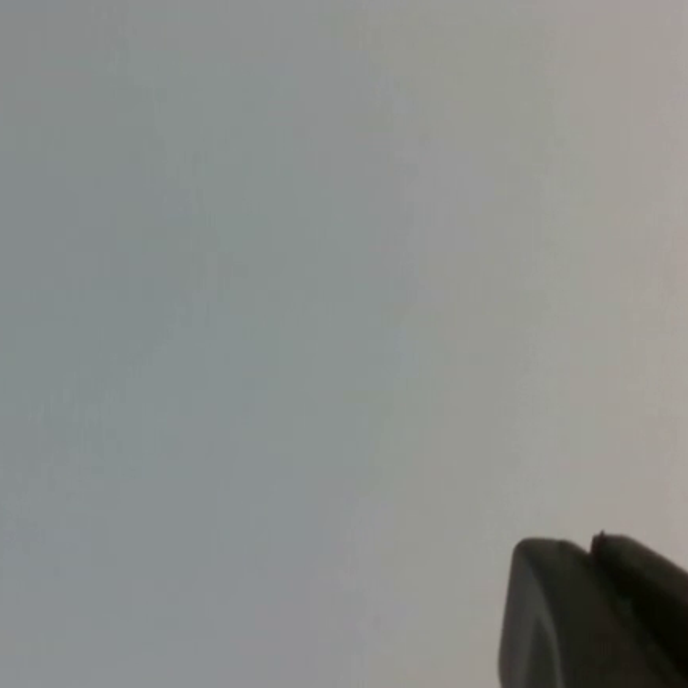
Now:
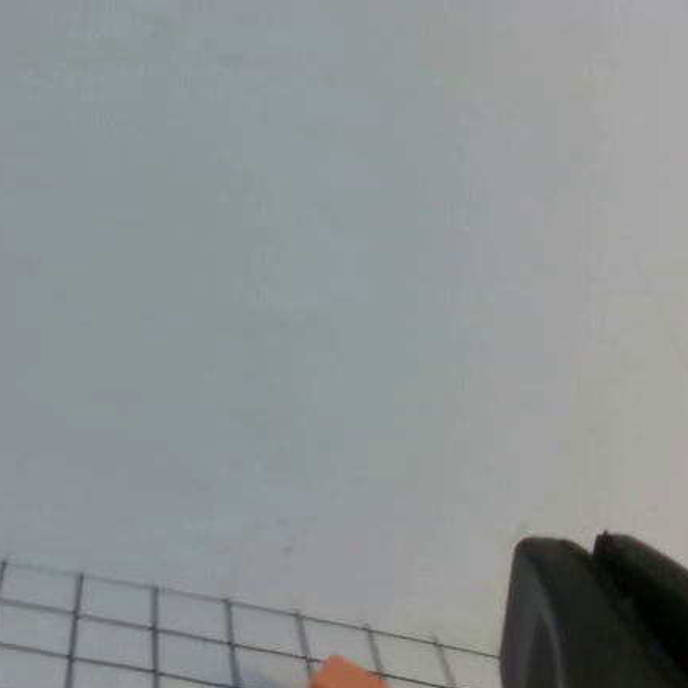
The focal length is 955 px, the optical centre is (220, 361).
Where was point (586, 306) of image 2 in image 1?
hidden
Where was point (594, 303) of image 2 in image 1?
hidden
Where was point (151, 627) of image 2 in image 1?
out of view
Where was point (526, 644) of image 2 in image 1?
on the gripper
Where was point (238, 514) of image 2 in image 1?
out of view
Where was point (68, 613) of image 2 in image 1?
out of view
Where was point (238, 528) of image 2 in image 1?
out of view
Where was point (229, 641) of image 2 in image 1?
out of view
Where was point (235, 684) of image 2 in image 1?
out of view
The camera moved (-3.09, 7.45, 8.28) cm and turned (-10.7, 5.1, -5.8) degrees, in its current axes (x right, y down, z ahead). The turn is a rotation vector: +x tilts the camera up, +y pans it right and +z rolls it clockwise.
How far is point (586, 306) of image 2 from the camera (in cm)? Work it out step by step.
In image 1: hidden, so can't triangulate
Depth ≈ 54.5 cm
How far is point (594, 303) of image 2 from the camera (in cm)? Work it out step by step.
In image 1: hidden, so can't triangulate
Depth ≈ 54.5 cm
